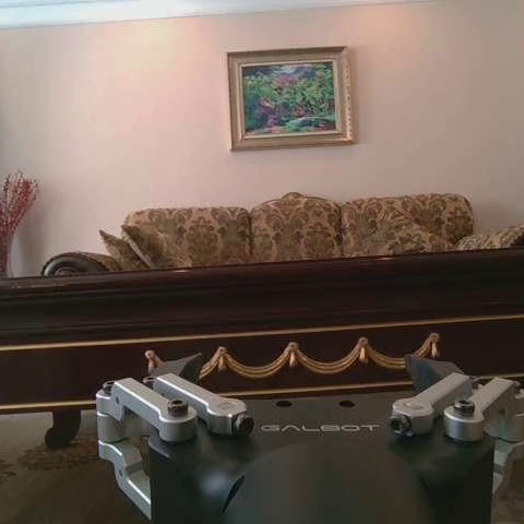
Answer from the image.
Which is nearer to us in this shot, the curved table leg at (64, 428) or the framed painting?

The curved table leg.

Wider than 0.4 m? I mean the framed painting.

Yep.

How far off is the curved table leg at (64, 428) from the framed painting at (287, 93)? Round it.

2.2 m.

